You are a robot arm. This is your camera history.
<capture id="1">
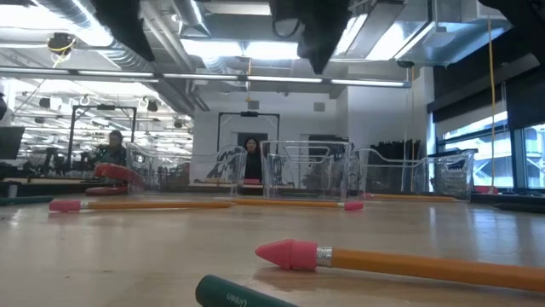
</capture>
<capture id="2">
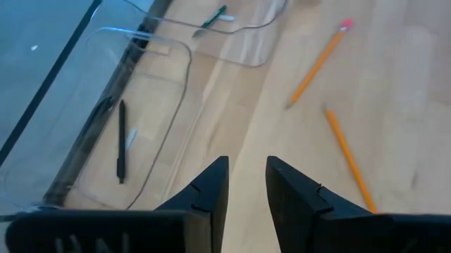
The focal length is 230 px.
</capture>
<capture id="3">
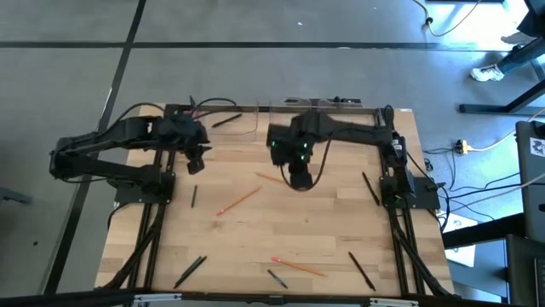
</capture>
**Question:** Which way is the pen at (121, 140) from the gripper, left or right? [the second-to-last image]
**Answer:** Left

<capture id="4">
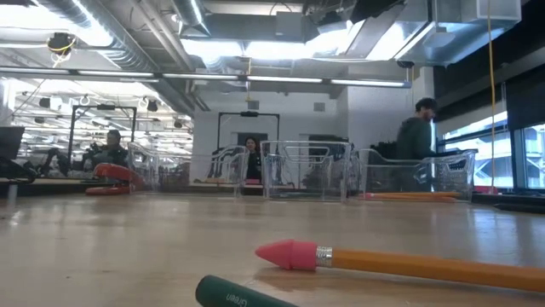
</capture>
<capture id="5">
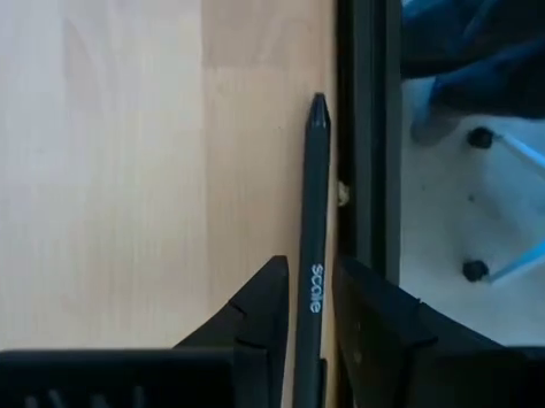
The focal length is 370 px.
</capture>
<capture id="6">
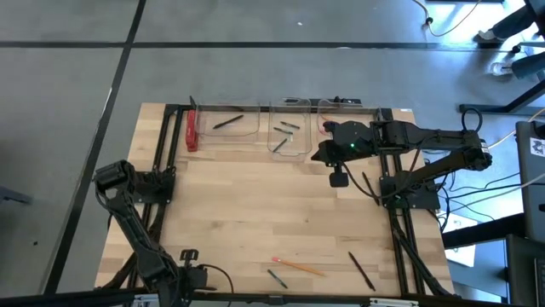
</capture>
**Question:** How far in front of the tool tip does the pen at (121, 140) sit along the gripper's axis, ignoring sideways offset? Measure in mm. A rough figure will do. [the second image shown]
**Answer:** 249 millimetres

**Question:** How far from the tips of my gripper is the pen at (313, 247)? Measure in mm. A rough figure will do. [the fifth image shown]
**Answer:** 30 millimetres

